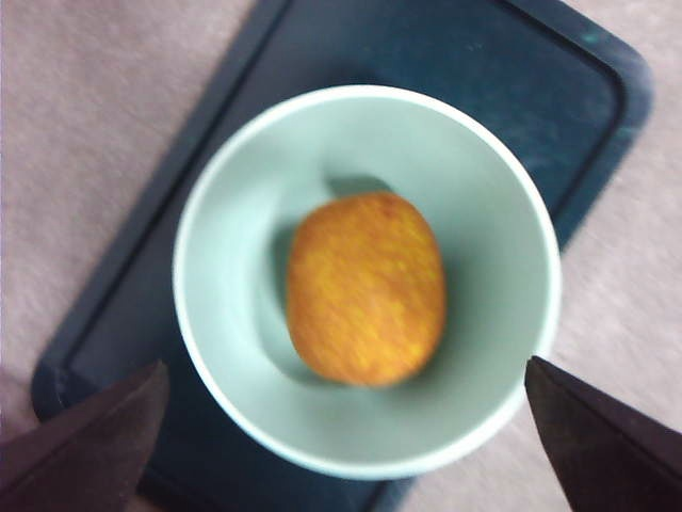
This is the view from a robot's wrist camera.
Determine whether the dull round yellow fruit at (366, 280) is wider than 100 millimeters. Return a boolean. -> False
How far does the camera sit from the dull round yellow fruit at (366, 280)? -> I'd estimate 166 millimeters.
